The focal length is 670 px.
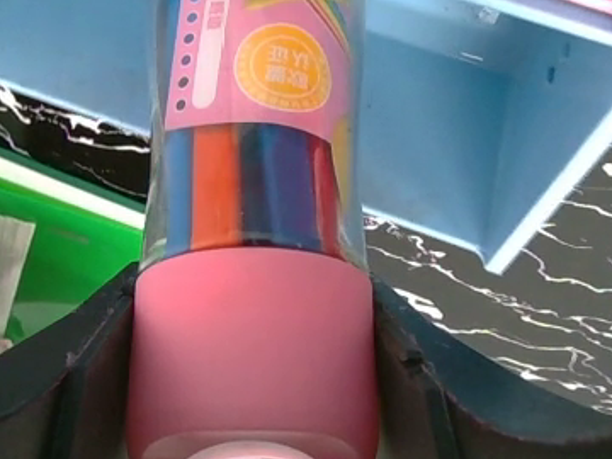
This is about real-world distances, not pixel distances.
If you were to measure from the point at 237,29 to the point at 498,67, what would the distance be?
117 millimetres

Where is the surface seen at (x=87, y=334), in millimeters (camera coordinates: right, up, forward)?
(-35, -17, 104)

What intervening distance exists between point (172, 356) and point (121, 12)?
5.45 inches

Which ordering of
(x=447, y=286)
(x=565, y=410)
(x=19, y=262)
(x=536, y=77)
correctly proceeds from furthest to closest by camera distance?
(x=19, y=262) > (x=536, y=77) > (x=447, y=286) > (x=565, y=410)

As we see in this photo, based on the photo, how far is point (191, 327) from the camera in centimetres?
10.1

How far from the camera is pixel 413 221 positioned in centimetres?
17.8

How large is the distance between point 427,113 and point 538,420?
137 millimetres

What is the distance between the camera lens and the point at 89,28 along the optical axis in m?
0.20

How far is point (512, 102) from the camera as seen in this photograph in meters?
0.20

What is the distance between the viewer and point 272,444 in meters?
0.10

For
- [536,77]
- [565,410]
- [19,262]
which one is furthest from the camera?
[19,262]

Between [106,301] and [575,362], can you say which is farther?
[106,301]

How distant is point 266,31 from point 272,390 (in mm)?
66

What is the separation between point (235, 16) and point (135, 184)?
210 millimetres

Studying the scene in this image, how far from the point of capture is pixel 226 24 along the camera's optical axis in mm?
124

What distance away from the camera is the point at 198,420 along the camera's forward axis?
9.5cm

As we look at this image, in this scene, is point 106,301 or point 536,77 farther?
point 536,77

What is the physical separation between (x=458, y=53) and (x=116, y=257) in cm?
23.0

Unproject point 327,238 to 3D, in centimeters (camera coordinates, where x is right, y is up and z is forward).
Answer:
(0.3, -0.1, 11.0)

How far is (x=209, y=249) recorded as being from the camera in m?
0.10

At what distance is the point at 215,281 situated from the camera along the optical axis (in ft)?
0.34

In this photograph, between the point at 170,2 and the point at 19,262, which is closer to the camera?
the point at 170,2

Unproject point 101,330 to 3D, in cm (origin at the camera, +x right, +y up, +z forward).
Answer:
(-3.3, -1.6, 10.4)
